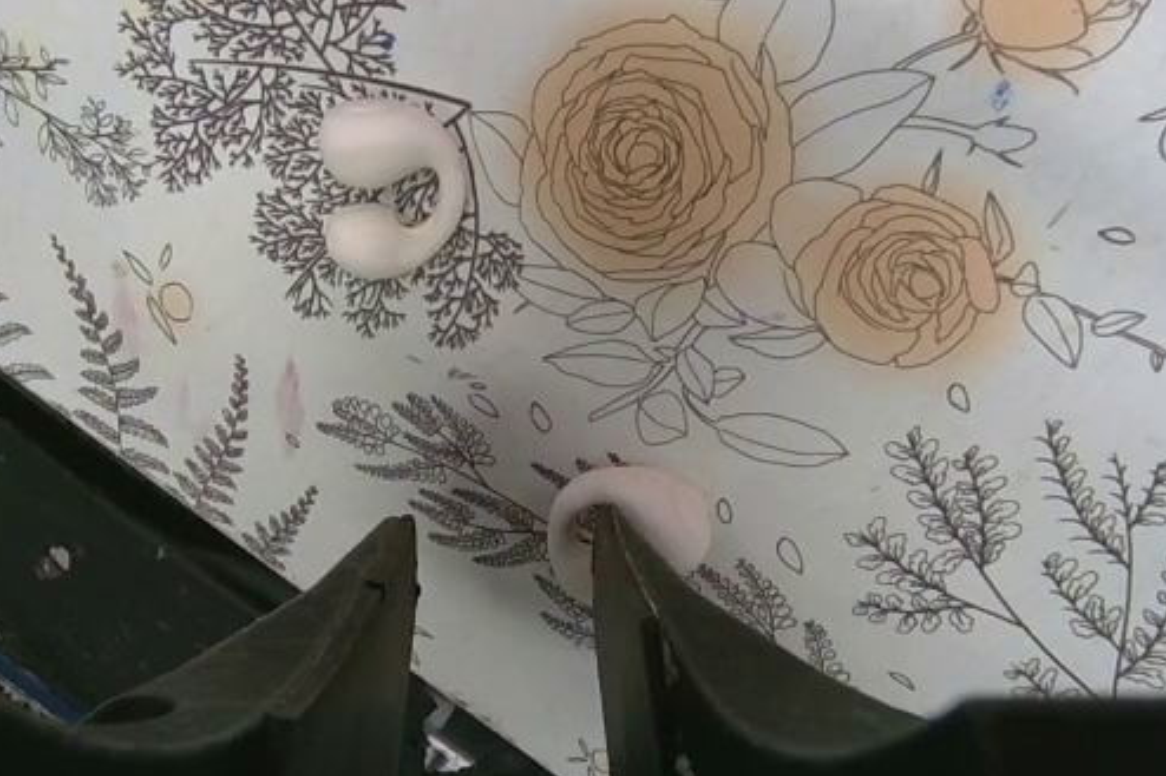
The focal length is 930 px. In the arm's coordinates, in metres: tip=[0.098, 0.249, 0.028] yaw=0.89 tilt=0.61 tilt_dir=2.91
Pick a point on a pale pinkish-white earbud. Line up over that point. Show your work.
Pale pinkish-white earbud: pixel (374, 140)
Going straight down, the gripper lands at: (534, 498)
Gap right in the picture ≈ -0.021 m
Gap up in the picture ≈ 0.062 m
Picture right, in the arm's axes = (cos(yaw), sin(yaw)) = (cos(0.89), sin(0.89)) = (0.629, 0.777)
Picture up, in the arm's axes = (-sin(yaw), cos(yaw)) = (-0.777, 0.629)
Move = gap right × picture right + gap up × picture up = -0.021 × (0.629, 0.777) + 0.062 × (-0.777, 0.629) = (-0.061, 0.023) m
Target = tip + move = (0.098, 0.249) + (-0.061, 0.023) = (0.037, 0.272) m
Length of the move = √((-0.061)² + 0.023²) = 0.065 m
Already lined up (within 0.02 m)? 0.065 ≥ 0.02, so no
